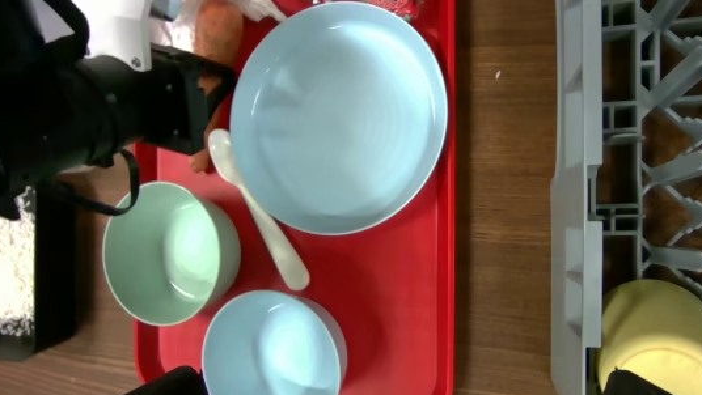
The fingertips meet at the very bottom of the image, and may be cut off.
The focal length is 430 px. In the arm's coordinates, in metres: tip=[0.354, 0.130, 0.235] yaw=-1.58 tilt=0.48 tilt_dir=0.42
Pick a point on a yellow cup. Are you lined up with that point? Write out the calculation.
Yellow cup: at (663, 344)
Spot straight below the gripper: (470, 281)
Gap right in the image ≈ 0.099 m
Gap up in the image ≈ -0.017 m
Image right, in the arm's axes = (cos(yaw), sin(yaw)) = (cos(-1.58), sin(-1.58)) = (-0.009, -1.000)
Image up, in the arm's axes = (-sin(yaw), cos(yaw)) = (1.000, -0.009)
Move = gap right × image right + gap up × image up = 0.099 × (-0.009, -1.000) + (-0.017) × (1.000, -0.009) = (-0.018, -0.099) m
Goal = tip + move = (0.354, 0.130) + (-0.018, -0.099) = (0.336, 0.031) m
Length of the move = √((-0.018)² + (-0.099)²) = 0.101 m
Lined up (within 0.02 m)? 0.101 ≥ 0.02, so no
